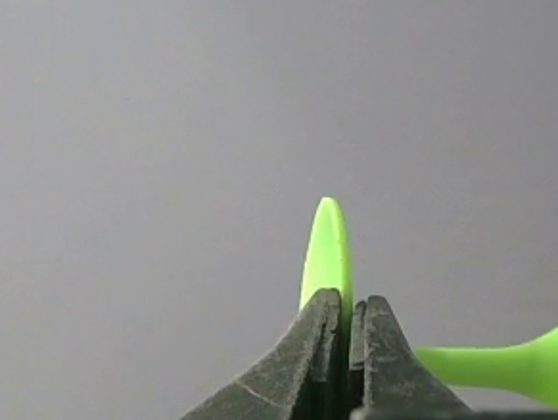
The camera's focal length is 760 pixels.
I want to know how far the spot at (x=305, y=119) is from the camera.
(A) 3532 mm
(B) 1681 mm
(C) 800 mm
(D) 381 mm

C

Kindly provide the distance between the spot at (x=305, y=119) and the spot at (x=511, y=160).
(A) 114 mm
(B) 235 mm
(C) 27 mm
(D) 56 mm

B

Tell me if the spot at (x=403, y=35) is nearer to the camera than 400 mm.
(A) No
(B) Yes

A

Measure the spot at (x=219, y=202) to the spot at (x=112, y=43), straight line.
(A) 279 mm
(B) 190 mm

B

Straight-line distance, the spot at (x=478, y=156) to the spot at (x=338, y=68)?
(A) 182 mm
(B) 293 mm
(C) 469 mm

A

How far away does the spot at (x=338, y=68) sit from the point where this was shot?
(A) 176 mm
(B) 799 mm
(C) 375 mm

B

